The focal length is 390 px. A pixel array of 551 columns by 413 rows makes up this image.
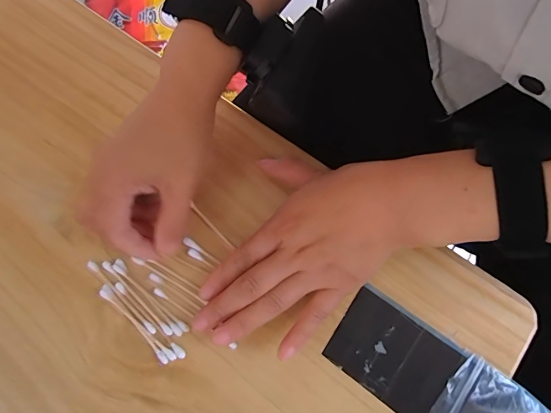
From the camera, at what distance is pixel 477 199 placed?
0.20 m

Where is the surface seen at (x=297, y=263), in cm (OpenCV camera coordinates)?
(1.4, 3.8, 25.4)

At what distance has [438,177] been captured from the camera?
0.706 ft

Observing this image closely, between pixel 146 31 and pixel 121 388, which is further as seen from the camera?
pixel 146 31

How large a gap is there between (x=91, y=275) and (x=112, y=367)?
66 millimetres

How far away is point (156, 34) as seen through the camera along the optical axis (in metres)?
0.99

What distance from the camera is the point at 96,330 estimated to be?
27.2cm

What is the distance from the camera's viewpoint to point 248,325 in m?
0.25

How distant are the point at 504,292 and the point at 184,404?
0.772ft

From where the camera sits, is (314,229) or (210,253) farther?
(210,253)

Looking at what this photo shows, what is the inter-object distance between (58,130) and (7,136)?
0.139ft

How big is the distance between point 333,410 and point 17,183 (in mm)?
294

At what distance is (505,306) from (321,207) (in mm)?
153

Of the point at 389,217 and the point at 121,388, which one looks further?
the point at 121,388

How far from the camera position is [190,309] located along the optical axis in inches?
10.71

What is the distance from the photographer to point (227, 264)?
265mm

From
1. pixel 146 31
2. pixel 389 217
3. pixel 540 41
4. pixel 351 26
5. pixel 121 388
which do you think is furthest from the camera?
pixel 146 31

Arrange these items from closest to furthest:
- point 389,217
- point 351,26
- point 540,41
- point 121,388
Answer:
point 540,41
point 389,217
point 121,388
point 351,26

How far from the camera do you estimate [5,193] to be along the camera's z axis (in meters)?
0.31

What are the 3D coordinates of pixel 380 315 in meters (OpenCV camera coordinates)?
(0.075, 0.078, 0.274)

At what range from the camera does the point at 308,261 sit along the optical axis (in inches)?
9.94

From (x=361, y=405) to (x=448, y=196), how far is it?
15.0cm

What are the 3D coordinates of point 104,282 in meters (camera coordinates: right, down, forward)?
(-0.124, 0.055, 0.280)
